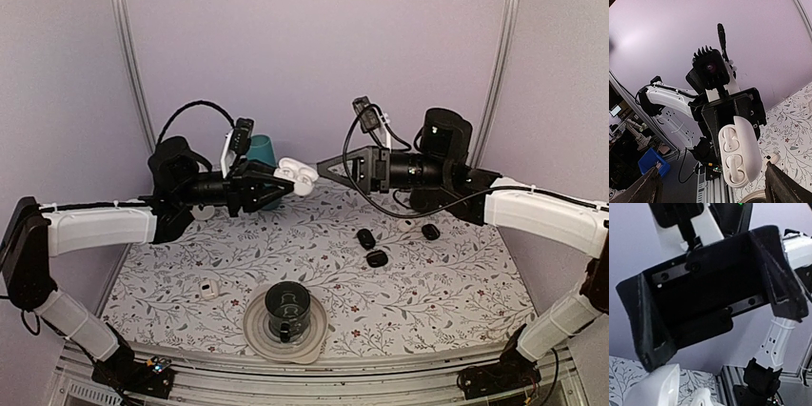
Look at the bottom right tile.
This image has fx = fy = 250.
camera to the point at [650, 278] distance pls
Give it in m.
0.195 meters
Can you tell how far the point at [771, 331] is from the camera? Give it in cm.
55.2 centimeters
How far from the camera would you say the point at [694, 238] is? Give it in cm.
19.3 centimeters
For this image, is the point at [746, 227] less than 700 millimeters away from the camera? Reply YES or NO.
YES
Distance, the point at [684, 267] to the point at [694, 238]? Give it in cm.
2.4 centimeters
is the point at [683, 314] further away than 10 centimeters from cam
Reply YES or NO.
YES
